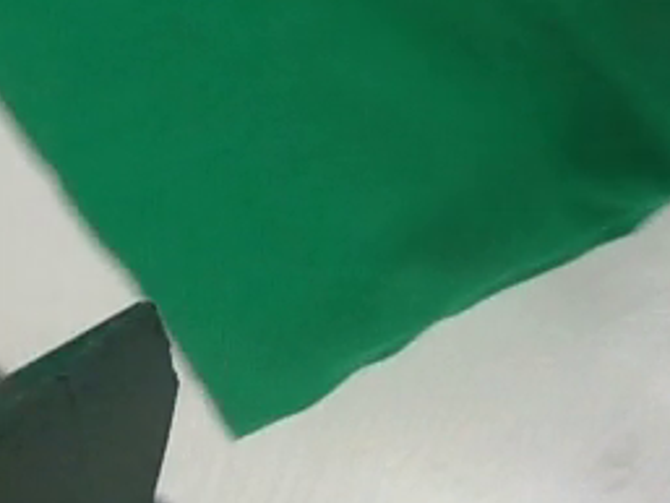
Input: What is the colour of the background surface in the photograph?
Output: Pale grey or off-white
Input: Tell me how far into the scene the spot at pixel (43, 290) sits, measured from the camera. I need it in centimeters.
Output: About 36 cm
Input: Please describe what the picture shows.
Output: The picture shows a corner of a large green cloth over a pale surface, with a dark, angular object at the lower left.
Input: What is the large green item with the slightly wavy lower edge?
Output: A piece of fabric
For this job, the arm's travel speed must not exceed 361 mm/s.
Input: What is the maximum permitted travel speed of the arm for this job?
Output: 361 mm/s
